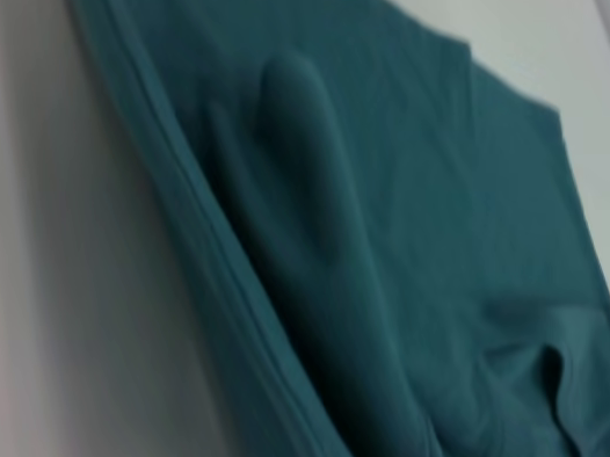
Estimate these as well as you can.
> Taking 70 cm as the threshold, is the surface at x=457, y=427 beyond it from the camera?
A) Yes B) No
B) No
> I need the actual distance from the surface at x=466, y=152 to the surface at x=133, y=226, not the on-screen one.
A) 52.6 cm B) 10.7 cm C) 18.2 cm D) 31.0 cm
D) 31.0 cm
> Tell me the distance from the camera to the surface at x=474, y=379.
A) 8.2 cm B) 17.9 cm C) 39.0 cm
C) 39.0 cm
> Let me know how far beyond the surface at x=133, y=226 the surface at x=451, y=122 sits along the viewing direction.
A) 24.8 cm B) 41.6 cm C) 116.7 cm D) 69.6 cm
A) 24.8 cm
> From the viewpoint of this shot, is the surface at x=466, y=152 under 28 cm away?
A) No B) Yes
A) No
> Not the pixel distance, the real one: how far is the surface at x=474, y=379 from the surface at x=518, y=296?
A) 5.3 cm B) 11.2 cm
B) 11.2 cm
> Tell which is farther away: the surface at x=242, y=106 or the surface at x=518, y=296.
A) the surface at x=518, y=296 B) the surface at x=242, y=106
A) the surface at x=518, y=296
